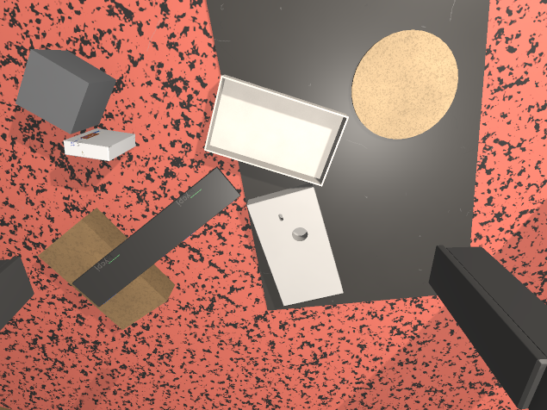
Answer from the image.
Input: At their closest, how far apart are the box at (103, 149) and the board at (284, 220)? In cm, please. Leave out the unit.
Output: 13.7
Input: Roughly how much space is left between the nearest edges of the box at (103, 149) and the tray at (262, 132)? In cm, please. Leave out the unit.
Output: 8.0
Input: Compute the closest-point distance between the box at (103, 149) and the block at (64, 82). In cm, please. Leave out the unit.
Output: 0.4
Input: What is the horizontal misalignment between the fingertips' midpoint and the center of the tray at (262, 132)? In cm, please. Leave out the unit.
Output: 1.6
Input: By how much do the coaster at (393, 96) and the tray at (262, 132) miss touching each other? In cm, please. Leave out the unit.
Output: 0.9
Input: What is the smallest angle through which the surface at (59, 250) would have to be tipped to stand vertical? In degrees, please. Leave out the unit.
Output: 90
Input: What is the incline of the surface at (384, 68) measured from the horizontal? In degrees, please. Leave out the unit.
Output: 0
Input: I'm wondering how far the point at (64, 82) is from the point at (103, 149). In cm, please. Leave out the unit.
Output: 6.5
